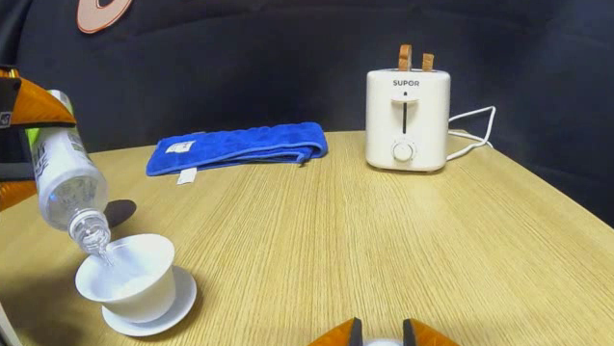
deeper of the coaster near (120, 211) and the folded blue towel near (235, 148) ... The folded blue towel.
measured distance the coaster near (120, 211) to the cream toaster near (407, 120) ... 0.415 m.
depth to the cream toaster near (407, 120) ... 0.412 m.
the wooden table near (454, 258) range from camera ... 0.229 m.
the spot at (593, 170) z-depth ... 0.482 m.
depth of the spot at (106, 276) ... 0.176 m.
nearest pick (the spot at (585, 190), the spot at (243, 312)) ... The spot at (243, 312).
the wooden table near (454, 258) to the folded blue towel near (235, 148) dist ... 0.410 m.
